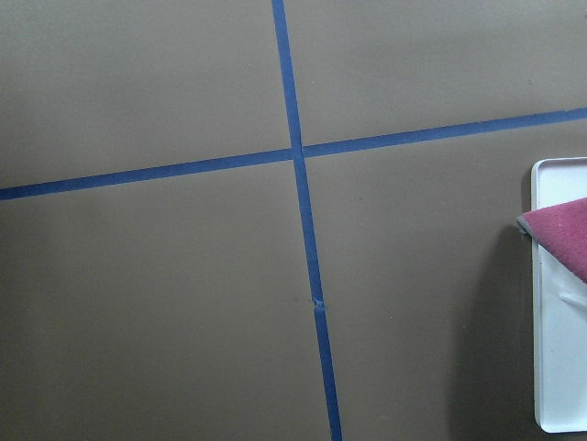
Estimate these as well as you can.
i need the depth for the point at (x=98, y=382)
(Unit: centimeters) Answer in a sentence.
The range from the camera to the point at (x=98, y=382) is 37.7 centimeters.
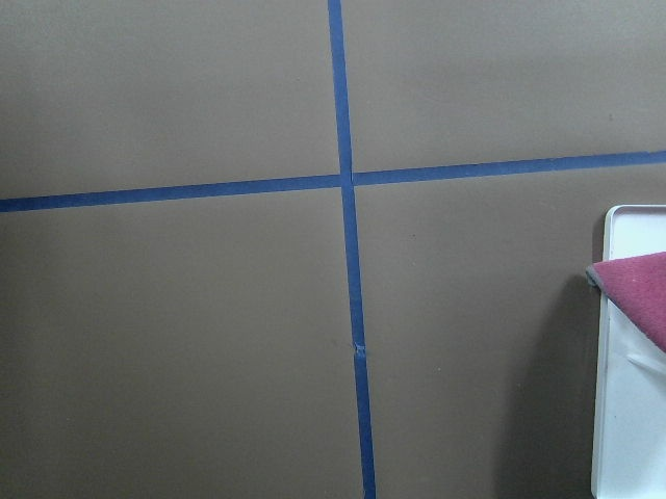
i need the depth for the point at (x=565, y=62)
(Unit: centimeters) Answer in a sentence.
The range from the camera to the point at (x=565, y=62) is 36.4 centimeters.
